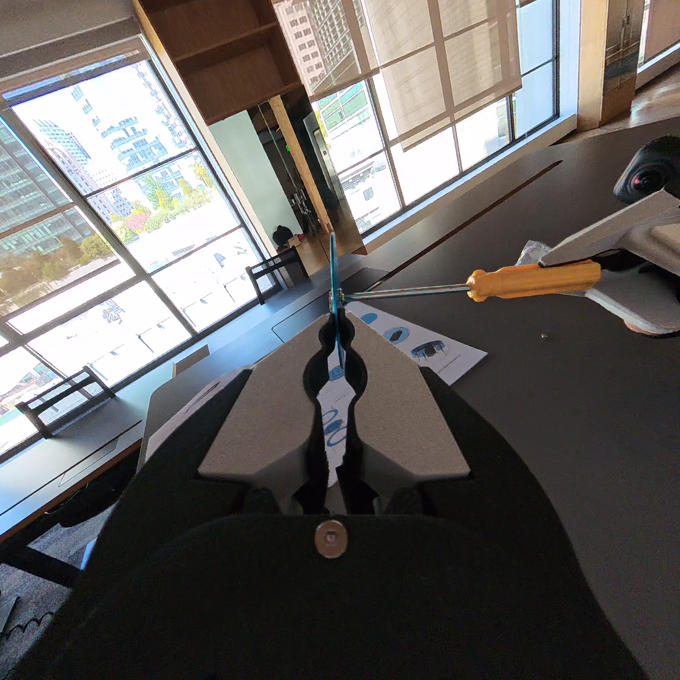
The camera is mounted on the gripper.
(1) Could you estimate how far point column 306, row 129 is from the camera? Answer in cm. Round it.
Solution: Point column 306, row 129 sits about 269 cm away.
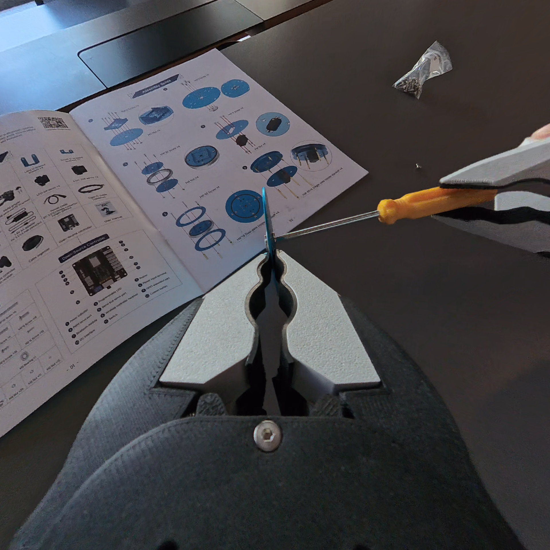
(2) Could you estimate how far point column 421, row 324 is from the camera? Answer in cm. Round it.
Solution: Point column 421, row 324 sits about 19 cm away.
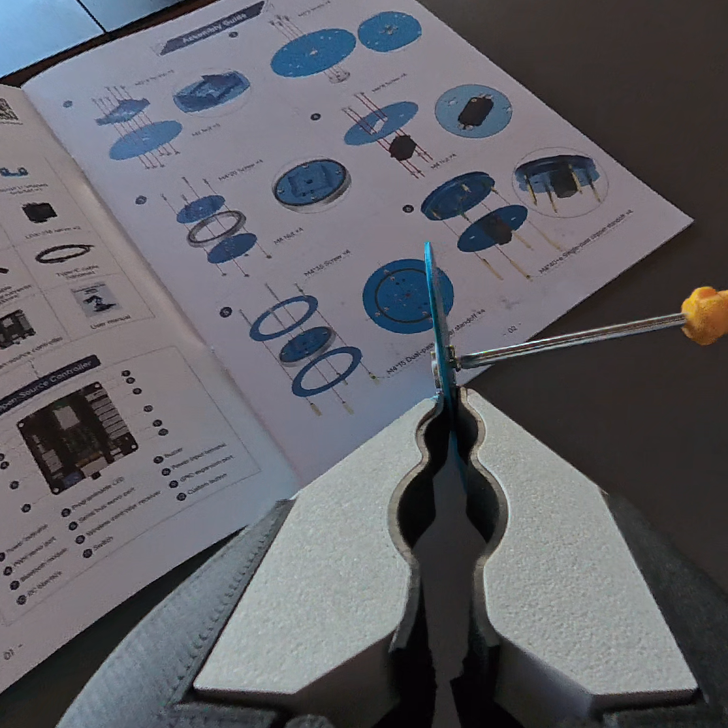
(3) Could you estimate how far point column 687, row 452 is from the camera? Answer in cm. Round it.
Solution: Point column 687, row 452 sits about 18 cm away.
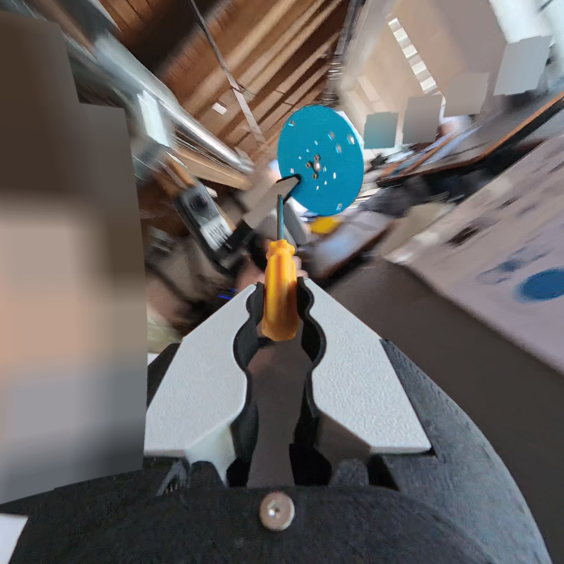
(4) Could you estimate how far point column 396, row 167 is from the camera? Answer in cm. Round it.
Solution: Point column 396, row 167 sits about 424 cm away.
